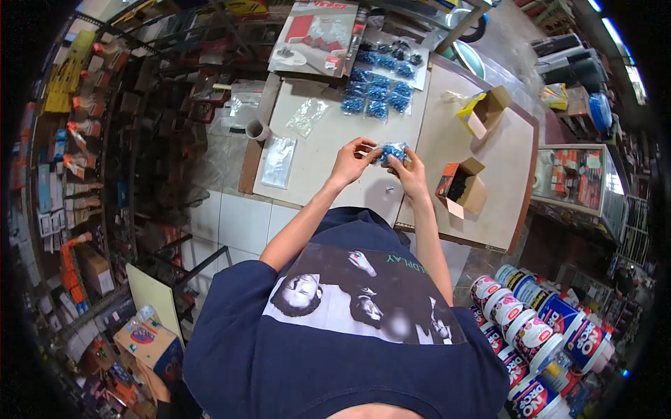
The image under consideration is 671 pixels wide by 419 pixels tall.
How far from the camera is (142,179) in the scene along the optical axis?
1.139 metres

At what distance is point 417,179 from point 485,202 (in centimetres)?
46.2

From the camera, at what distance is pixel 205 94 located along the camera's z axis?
1178 mm

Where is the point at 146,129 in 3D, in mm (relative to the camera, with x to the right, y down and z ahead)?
(-1485, -620, 1075)

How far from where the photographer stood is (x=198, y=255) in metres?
1.483

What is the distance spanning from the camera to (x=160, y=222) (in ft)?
3.997

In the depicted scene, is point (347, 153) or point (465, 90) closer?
point (347, 153)

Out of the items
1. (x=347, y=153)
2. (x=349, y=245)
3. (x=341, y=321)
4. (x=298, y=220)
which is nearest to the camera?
(x=341, y=321)

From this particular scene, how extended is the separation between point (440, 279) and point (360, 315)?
26.6cm

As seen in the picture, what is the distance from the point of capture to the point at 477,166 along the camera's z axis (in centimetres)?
57.1

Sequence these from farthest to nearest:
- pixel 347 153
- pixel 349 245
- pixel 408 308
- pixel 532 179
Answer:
pixel 532 179 → pixel 347 153 → pixel 349 245 → pixel 408 308

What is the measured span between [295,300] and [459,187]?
632 millimetres

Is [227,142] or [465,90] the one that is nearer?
[465,90]

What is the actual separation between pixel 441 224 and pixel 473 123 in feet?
1.206

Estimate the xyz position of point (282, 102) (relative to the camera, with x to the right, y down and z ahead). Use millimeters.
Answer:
(-175, -336, 602)

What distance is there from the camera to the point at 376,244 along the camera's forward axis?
0.384 m

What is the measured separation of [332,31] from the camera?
472 millimetres

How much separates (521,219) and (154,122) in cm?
238.9

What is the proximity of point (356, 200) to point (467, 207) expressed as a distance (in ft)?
1.234

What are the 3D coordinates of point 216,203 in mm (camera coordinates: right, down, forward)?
(-900, -40, 1426)

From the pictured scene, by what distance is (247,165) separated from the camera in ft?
2.087

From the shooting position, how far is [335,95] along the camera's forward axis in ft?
1.972

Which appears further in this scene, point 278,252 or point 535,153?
point 535,153
